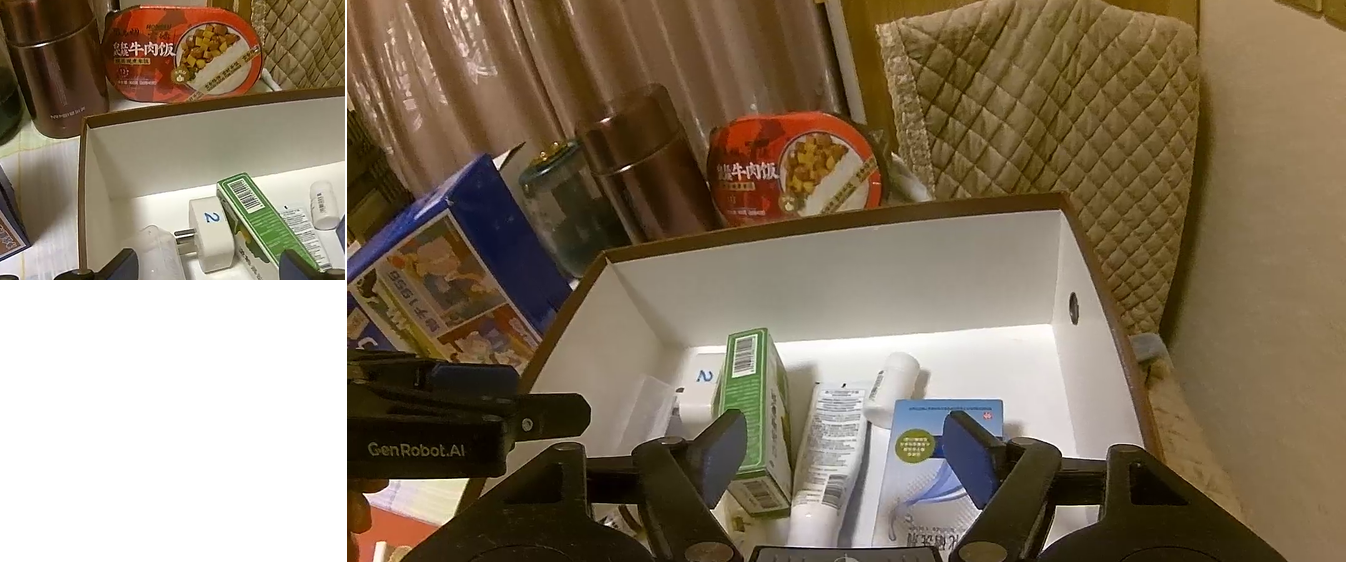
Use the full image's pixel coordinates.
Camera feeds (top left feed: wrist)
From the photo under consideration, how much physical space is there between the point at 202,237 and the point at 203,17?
26.5cm

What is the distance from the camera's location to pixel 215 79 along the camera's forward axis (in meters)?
0.44

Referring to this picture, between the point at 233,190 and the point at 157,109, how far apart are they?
3.69 inches

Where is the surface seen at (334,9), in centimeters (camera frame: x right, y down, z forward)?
(26.7, -22.9, 51.5)

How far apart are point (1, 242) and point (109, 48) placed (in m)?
0.27

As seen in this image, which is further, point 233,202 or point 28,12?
point 28,12

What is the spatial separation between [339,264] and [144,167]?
0.687 feet

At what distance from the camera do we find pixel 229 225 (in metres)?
0.30

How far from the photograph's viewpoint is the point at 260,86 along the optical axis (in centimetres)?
48.7

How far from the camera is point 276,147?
13.32 inches

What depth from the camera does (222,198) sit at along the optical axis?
29.7cm

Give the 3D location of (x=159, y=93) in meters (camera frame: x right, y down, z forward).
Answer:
(-0.018, -0.062, 0.462)

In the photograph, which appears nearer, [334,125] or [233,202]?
[233,202]

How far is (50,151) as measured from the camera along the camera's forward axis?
0.42 metres

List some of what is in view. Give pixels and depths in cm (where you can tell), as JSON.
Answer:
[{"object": "clear plastic case", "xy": [163, 276]}, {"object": "small white bottle", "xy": [324, 201], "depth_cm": 31.2}, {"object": "red ready-meal tray", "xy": [182, 53], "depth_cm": 43.1}, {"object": "quilted cover", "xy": [331, 16], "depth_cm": 51.8}, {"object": "green carton", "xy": [256, 220], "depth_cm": 26.6}, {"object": "brown metal flask", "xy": [56, 53], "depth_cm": 36.4}]

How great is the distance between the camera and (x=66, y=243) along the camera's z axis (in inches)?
12.76

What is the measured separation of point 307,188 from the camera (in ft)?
1.17

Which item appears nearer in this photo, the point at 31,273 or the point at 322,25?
the point at 31,273
